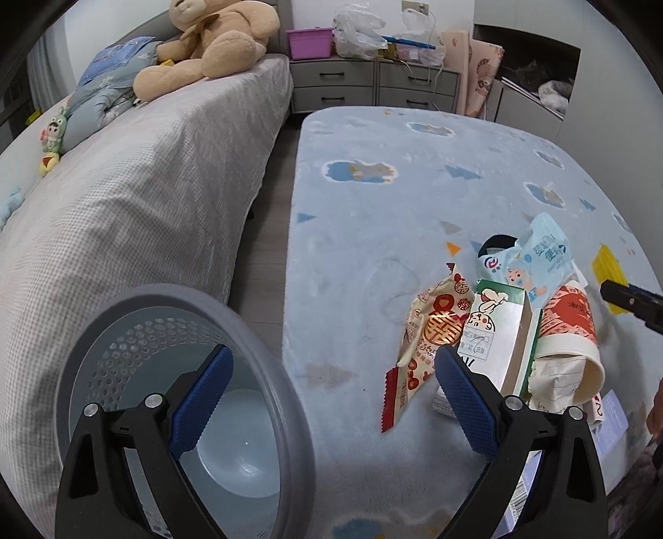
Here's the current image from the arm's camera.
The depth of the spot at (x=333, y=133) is 348 mm.
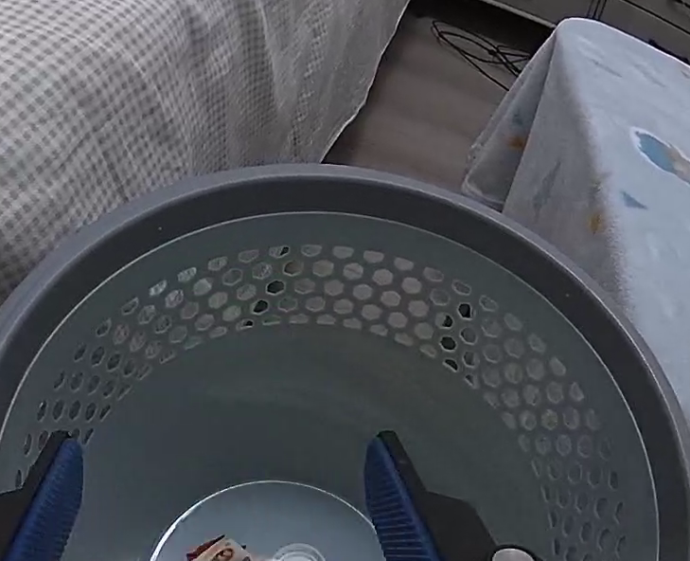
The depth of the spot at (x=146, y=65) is 263 mm.
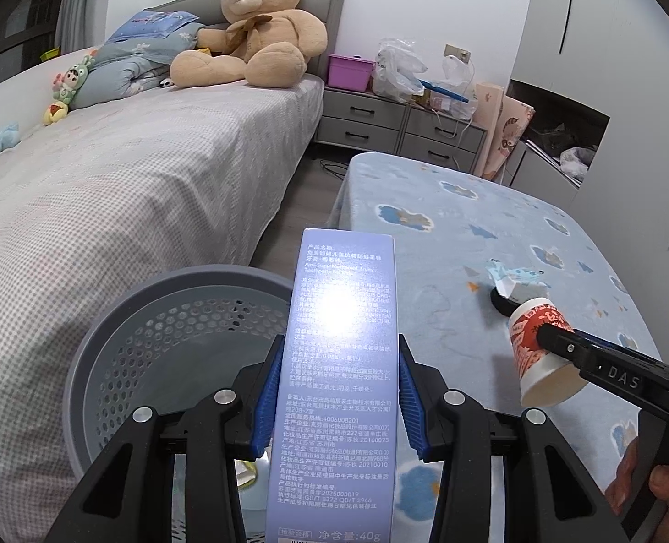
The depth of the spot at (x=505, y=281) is 260 mm.
